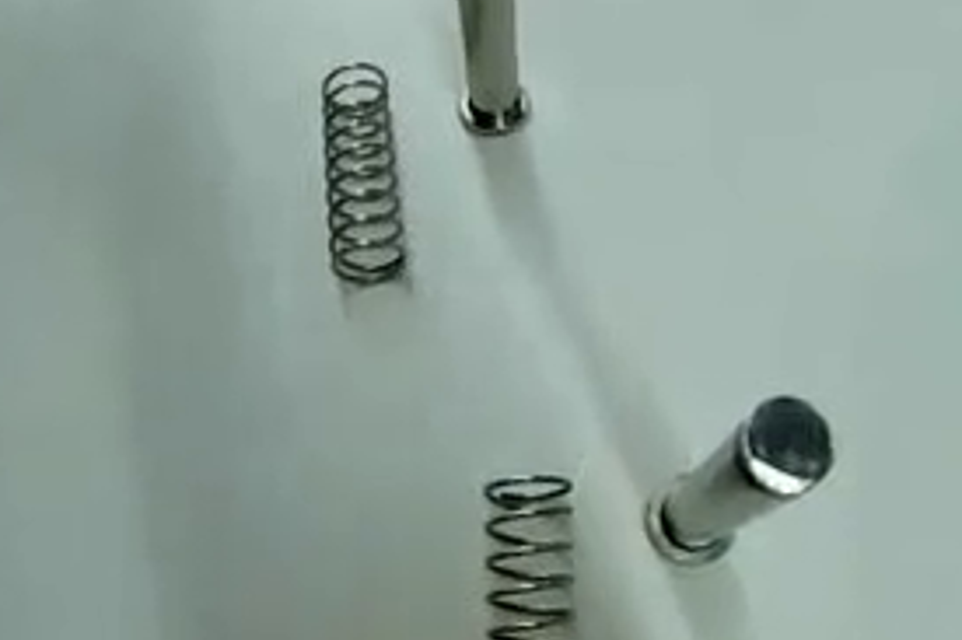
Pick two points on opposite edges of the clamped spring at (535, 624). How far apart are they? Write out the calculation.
Real size ~ 1.6 cm
Edge pixels: (487, 627), (574, 622)
Size in the image = sqrt((574 - 487)**2 + (627 - 622)**2) = 87 px
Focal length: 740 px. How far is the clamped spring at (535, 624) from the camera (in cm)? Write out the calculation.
Depth = focal length * real size / size in the image = 740 * 1.6 / 87 = 13.6 cm
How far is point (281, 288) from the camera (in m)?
0.150
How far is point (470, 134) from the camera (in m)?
0.163
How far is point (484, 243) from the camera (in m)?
0.153
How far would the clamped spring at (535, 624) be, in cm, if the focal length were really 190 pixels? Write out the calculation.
Depth = focal length * real size / size in the image = 190 * 1.6 / 87 = 3.5 cm
